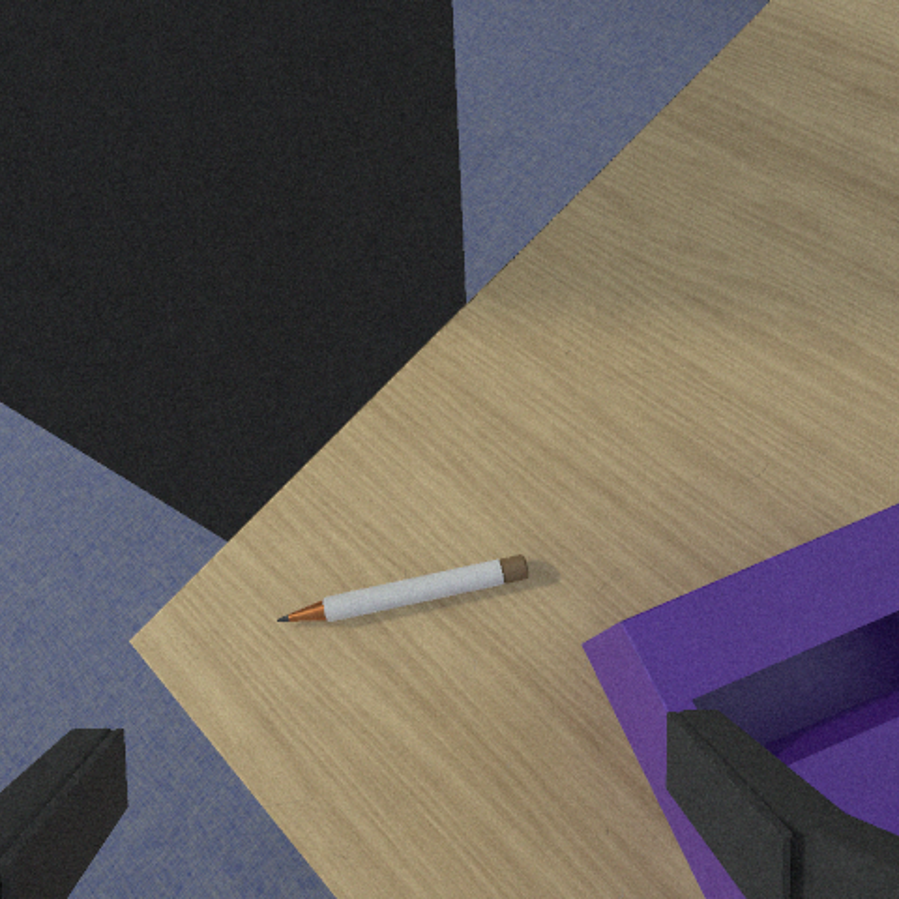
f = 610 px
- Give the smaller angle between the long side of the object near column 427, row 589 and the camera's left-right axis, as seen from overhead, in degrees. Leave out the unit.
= 13
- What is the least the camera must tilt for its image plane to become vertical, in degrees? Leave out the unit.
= 68
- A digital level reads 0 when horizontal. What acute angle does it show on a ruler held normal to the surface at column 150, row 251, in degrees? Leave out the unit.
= 0
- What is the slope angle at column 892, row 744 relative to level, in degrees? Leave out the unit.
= 0
